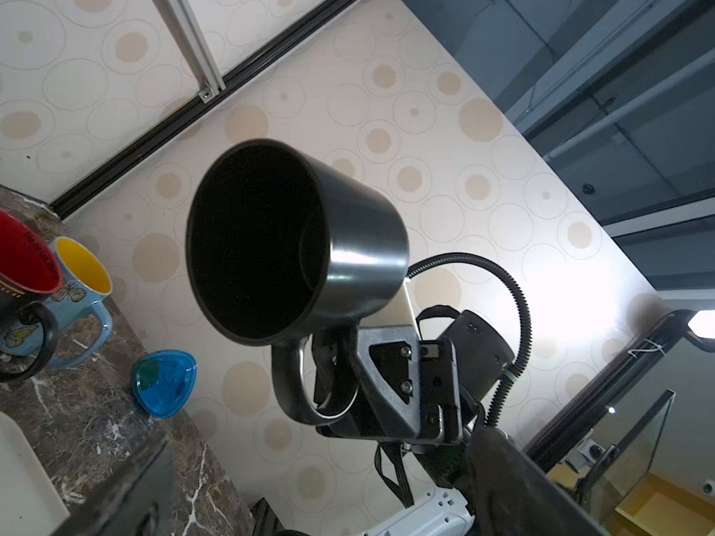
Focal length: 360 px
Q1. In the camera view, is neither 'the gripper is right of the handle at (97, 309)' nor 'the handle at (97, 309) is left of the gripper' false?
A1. Yes.

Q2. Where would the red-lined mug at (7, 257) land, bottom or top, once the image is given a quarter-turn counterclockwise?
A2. Bottom.

